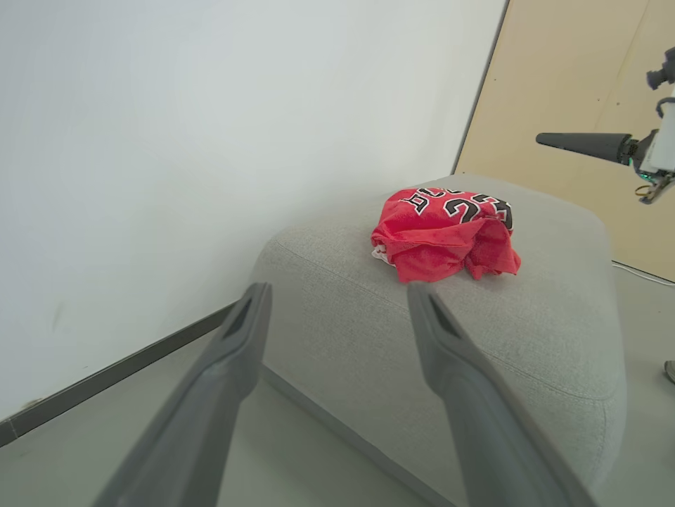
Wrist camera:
For the jersey at [444, 232] versus pixel [93, 435], the deeper object is pixel [93, 435].
For the seat at [529, 332] versus pixel [641, 57], the deeper object is pixel [641, 57].
For pixel [316, 171] versus pixel [363, 321], the deeper object is pixel [316, 171].
For pixel [630, 334] versus pixel [422, 456], the deeper object is pixel [630, 334].
